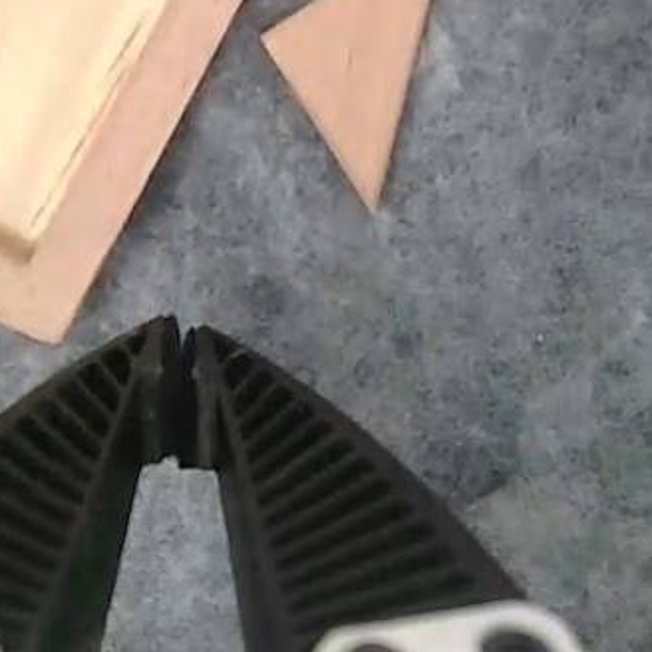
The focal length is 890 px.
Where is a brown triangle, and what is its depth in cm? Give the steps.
Position in the image: (364, 68)
Edges: (274, 26), (414, 62)
Size in pixels = sqrt((414 - 274)**2 + (62 - 26)**2) = 145 px
Physical size ~ 2.4 cm
Depth = focal length * physical size / size in pixels = 890 * 2.4 / 145 = 14.7 cm
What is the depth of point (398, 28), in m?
0.142
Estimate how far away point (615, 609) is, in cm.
17.1
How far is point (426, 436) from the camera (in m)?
0.161
